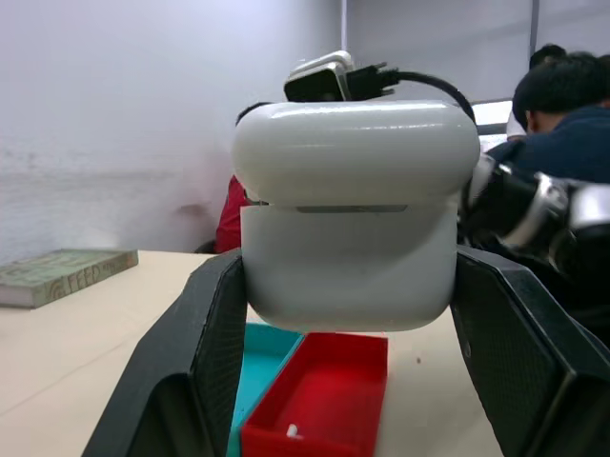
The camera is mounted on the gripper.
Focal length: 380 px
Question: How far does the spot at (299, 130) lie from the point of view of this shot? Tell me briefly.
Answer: 7.4cm from the camera.

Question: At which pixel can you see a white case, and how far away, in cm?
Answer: (355, 214), 8.6cm

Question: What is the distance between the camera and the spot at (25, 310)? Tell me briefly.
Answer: About 57.2cm from the camera.

